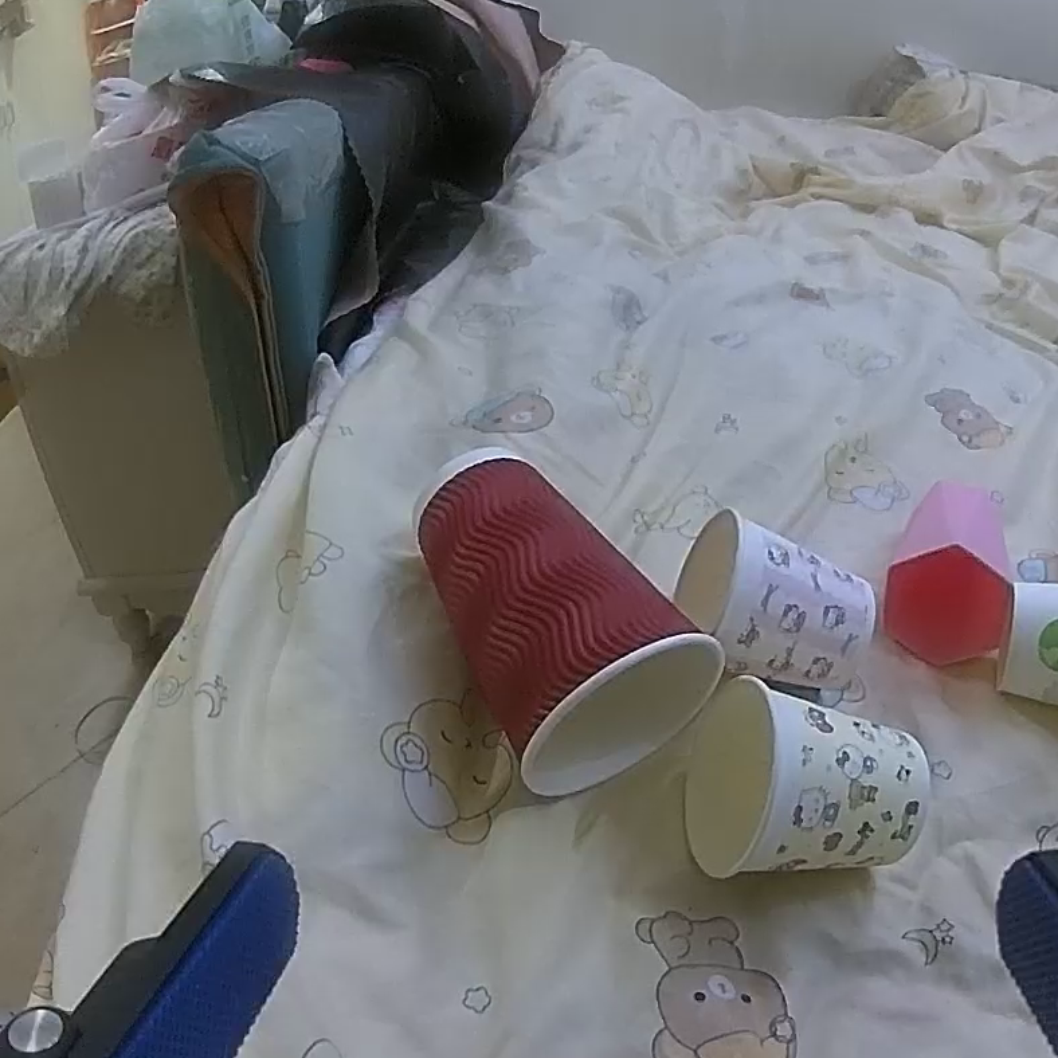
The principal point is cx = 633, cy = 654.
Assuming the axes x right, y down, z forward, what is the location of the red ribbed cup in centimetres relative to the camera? (-2.0, 1.5, 27.3)
